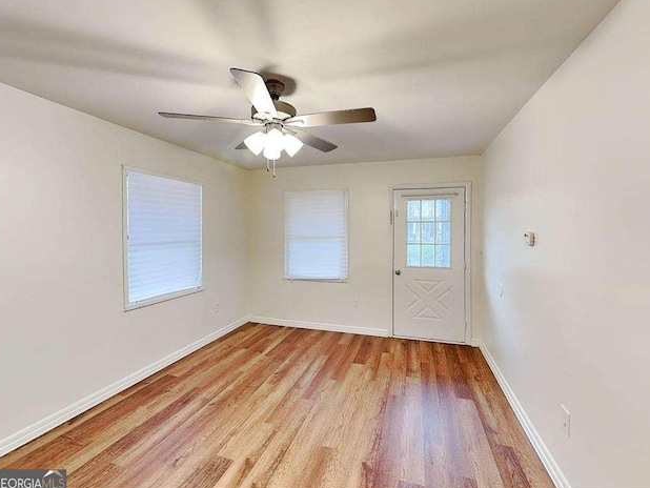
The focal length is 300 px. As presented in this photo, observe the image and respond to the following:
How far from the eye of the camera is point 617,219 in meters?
1.19

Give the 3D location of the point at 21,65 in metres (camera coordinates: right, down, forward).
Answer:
(-1.69, -0.99, 1.69)

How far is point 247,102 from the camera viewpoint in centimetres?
211

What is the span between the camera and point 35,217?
206 cm

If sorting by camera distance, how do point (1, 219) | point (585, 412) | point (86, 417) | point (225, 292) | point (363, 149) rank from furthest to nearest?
point (225, 292)
point (363, 149)
point (86, 417)
point (1, 219)
point (585, 412)

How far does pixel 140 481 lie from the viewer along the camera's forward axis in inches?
67.1

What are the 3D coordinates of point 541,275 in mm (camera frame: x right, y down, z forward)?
(1368, 195, 1891)

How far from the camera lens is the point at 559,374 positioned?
1665mm

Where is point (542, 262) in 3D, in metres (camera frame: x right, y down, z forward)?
(1.36, 0.11, 1.87)

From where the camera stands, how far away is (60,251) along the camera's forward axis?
2208mm

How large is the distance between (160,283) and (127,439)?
1.44 m

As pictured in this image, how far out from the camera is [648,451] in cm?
104

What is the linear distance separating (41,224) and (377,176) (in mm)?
3334

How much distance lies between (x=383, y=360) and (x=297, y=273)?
1720mm

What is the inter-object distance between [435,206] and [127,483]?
3729 mm

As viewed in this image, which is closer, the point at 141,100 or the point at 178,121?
the point at 141,100

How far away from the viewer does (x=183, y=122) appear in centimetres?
251

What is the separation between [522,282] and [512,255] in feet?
0.96

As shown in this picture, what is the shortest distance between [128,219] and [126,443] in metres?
1.77

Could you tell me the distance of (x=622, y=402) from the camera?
1.17m

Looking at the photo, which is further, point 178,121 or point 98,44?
point 178,121

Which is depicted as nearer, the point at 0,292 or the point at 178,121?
the point at 0,292

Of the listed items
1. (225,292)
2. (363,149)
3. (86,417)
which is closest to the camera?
(86,417)
